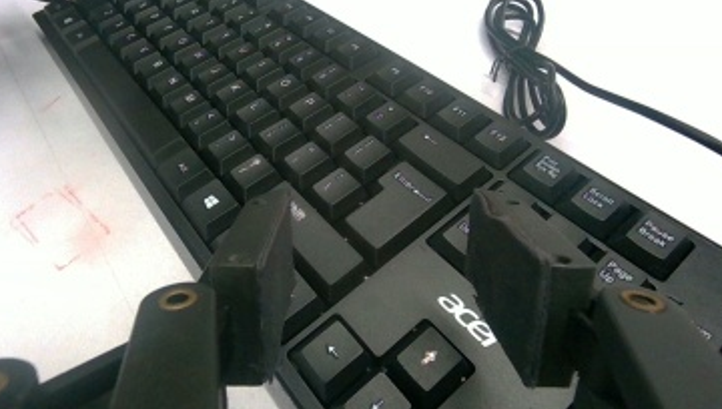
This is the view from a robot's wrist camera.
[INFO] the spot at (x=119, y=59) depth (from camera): 22.8 cm.
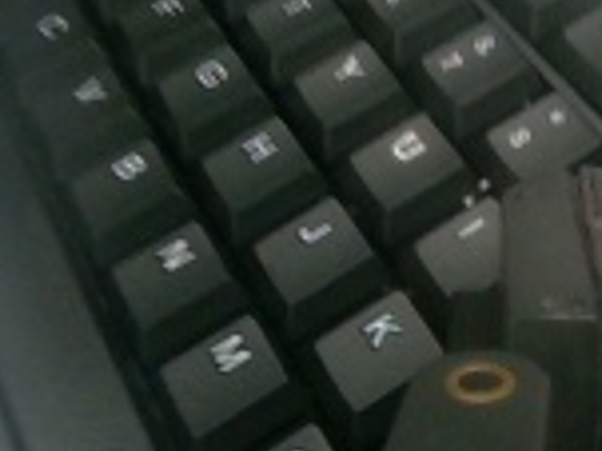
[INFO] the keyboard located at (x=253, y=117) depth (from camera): 14.6 cm.
